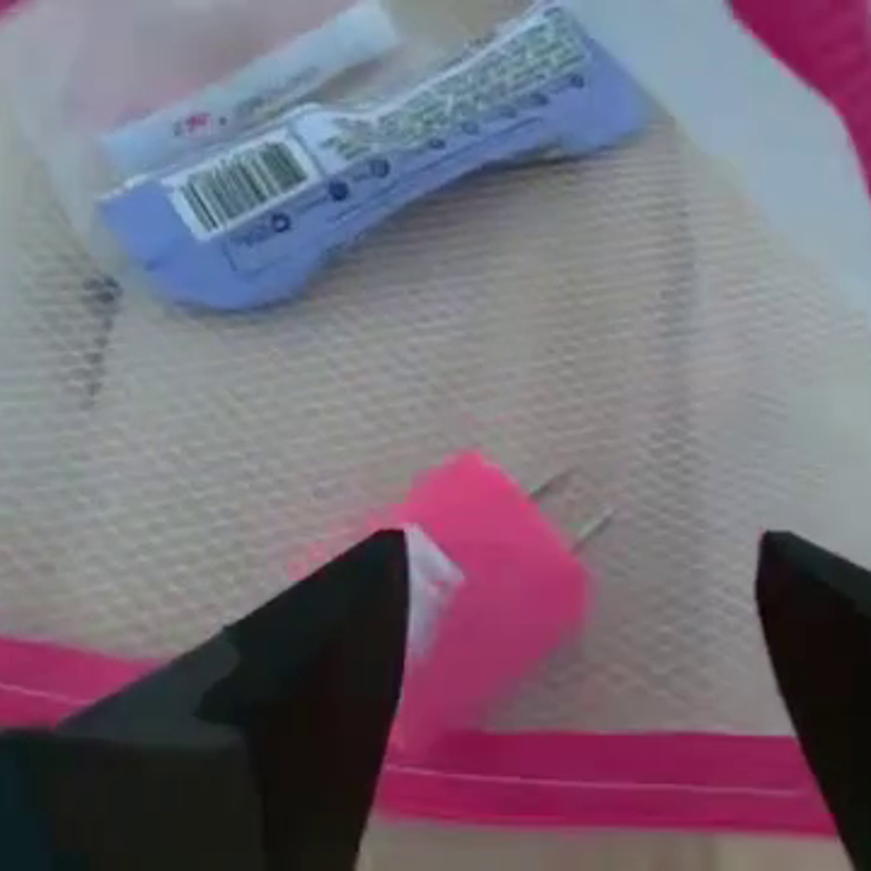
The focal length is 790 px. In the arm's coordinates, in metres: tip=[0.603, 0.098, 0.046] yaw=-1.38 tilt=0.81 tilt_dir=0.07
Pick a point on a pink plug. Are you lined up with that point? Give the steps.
Pink plug: at (485, 581)
Where the gripper would land if lowered straight down: (540, 634)
Offset right in the image ≈ -0.012 m
Offset up in the image ≈ 0.008 m
Image right, in the arm's axes = (cos(yaw), sin(yaw)) = (cos(-1.38), sin(-1.38)) = (0.190, -0.982)
Image up, in the arm's axes = (-sin(yaw), cos(yaw)) = (0.982, 0.190)
Move = offset right × image right + offset up × image up = -0.012 × (0.190, -0.982) + 0.008 × (0.982, 0.190) = (0.006, 0.013) m
Target = tip + move = (0.603, 0.098) + (0.006, 0.013) = (0.609, 0.111) m
Distance to move = √(0.006² + 0.013²) = 0.014 m
Lined up (within 0.02 m)? 0.014 < 0.02, so yes
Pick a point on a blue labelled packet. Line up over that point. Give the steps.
Blue labelled packet: at (354, 156)
Where the gripper would land if lowered straight down: (540, 634)
Offset right in the image ≈ -0.043 m
Offset up in the image ≈ 0.101 m
Image right, in the arm's axes = (cos(yaw), sin(yaw)) = (cos(-1.38), sin(-1.38)) = (0.190, -0.982)
Image up, in the arm's axes = (-sin(yaw), cos(yaw)) = (0.982, 0.190)
Move = offset right × image right + offset up × image up = -0.043 × (0.190, -0.982) + 0.101 × (0.982, 0.190) = (0.091, 0.061) m
Target = tip + move = (0.603, 0.098) + (0.091, 0.061) = (0.694, 0.159) m
Distance to move = √(0.091² + 0.061²) = 0.110 m
Already lined up (within 0.02 m)? 0.110 ≥ 0.02, so no
